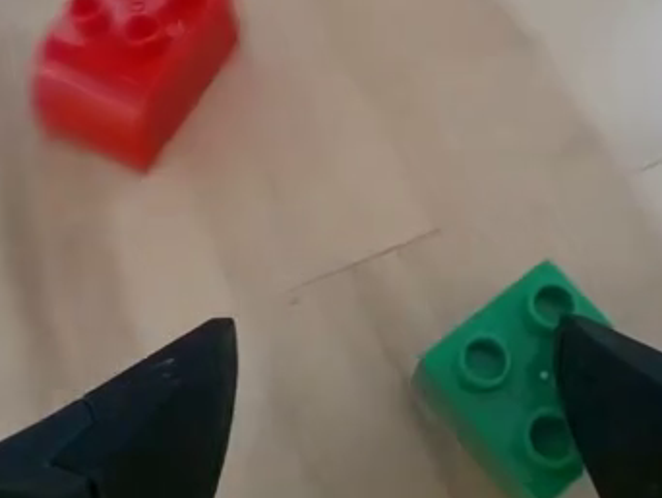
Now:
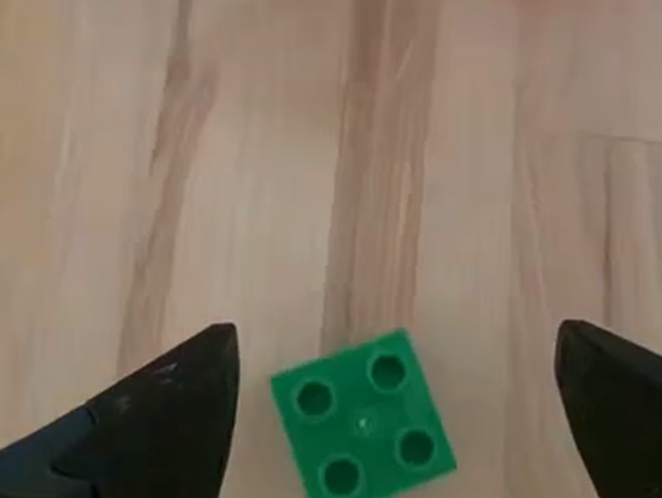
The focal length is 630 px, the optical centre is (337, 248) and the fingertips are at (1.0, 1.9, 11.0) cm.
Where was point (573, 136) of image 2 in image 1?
[312, 285]
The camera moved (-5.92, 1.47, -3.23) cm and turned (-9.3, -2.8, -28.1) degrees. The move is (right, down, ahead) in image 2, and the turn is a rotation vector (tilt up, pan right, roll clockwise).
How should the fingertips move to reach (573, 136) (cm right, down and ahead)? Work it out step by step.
Same point in image 1: (312, 285)
Lens distortion: small
Without the rotation = (312, 285) rotated by (9.3, 2.8, 28.1) degrees = (352, 178)
Disparity in x = 352 − 573 = -221 px
Pixels from centre = 352 − 337 = 15 px
Depth = (focal length × move right − pixels from centre × move ahead) ÷ disparity = (630 × (-5.92) − 15 × (-3.23)) ÷ (-221) = (-3729.6 − (-48.45)) ÷ (-221) = -3681.15 ÷ (-221) = 16.7 cm
Right of the camera = (x − centre x) × depth ÷ focal length = (573 − 337) × 16.7 ÷ 630 = 6.3 cm
Down from the camera = (y − centre y) × depth ÷ focal length = (136 − 248) × 16.7 ÷ 630 = -3.0 cm
Offset = (right, down, depth) − fingertips = (6.3, -3.0, 16.7) − (1.0, 1.9, 11.0) = (5.3, -4.9, 5.7) cm
Between the fingers? no
